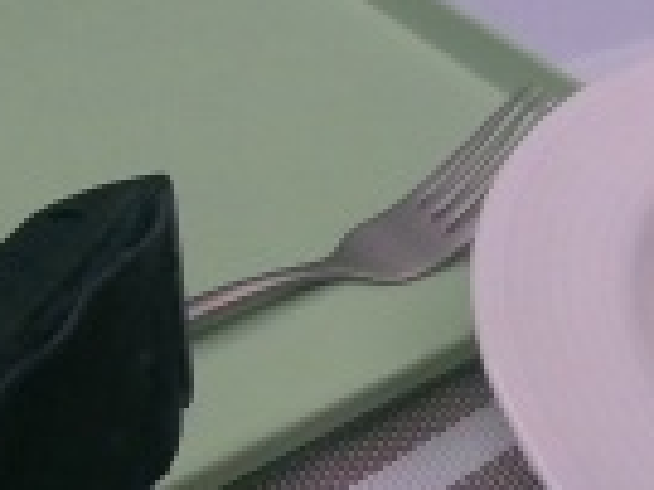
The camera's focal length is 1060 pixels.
**How much distance lies between the surface at (x=79, y=293) and the surface at (x=627, y=2), point to point?
(1) 5.8 inches
(2) 12.3 inches**
(2) 12.3 inches

**Depth check: which is nearer the camera, the surface at (x=79, y=293) or the surface at (x=462, y=409)?
(1) the surface at (x=462, y=409)
(2) the surface at (x=79, y=293)**
(2) the surface at (x=79, y=293)

**Say whether the surface at (x=196, y=298) sits closer to the lens than the surface at (x=482, y=327) does.
(1) Yes
(2) No**
(2) No

**What distance separates the surface at (x=346, y=342) from the camera?
(1) 8.9 inches
(2) 19.5 inches**
(1) 8.9 inches

**what depth is the surface at (x=612, y=46) at
(1) 7.3 inches
(2) 12.9 inches
(3) 4.1 inches**
(2) 12.9 inches

**What distance is the surface at (x=627, y=2) from the camera at?
(1) 24.6 inches
(2) 13.9 inches**
(2) 13.9 inches

